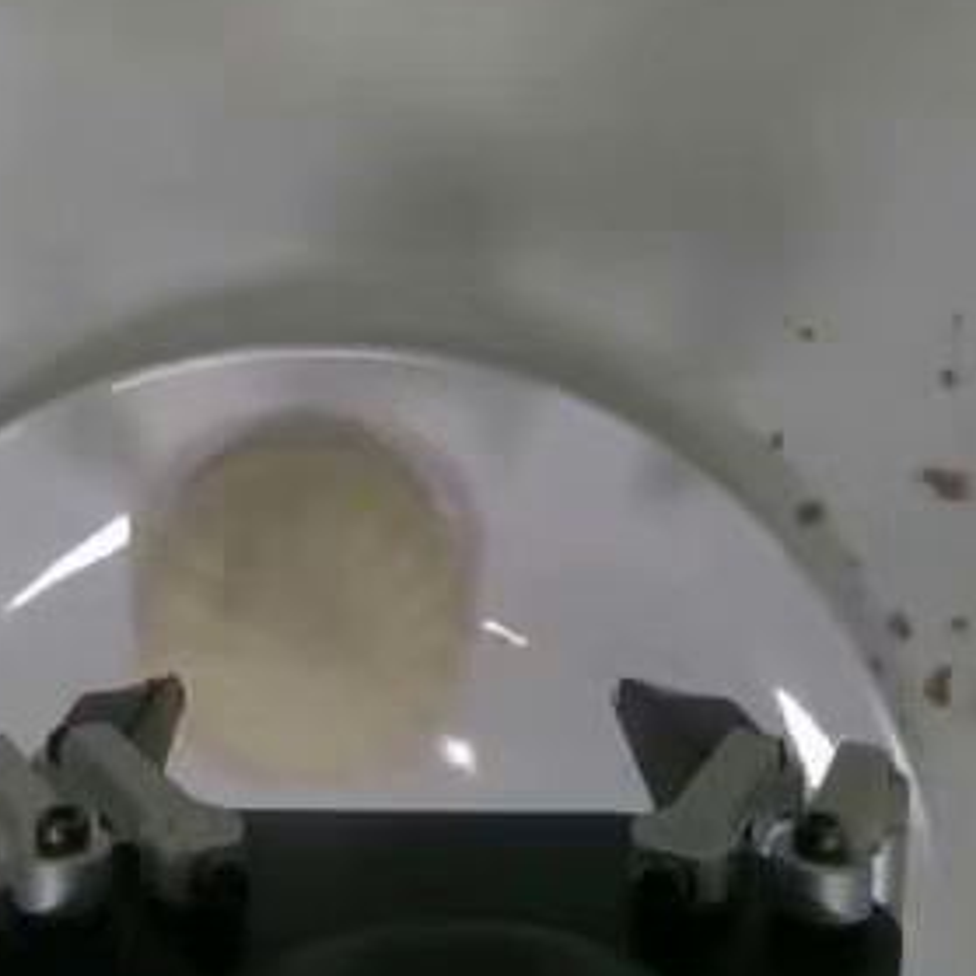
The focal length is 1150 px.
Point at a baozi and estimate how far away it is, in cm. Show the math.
Location: (302, 561)
Edge pixels: (300, 414), (300, 785)
Apparent size = 785 − 414 = 371 px
Real size ≈ 9.1 cm
Depth = focal length × real size / apparent size = 1150 × 9.1 / 371 = 28.2 cm
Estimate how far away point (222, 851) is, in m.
0.147
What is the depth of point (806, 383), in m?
0.300
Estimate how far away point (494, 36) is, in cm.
29.8
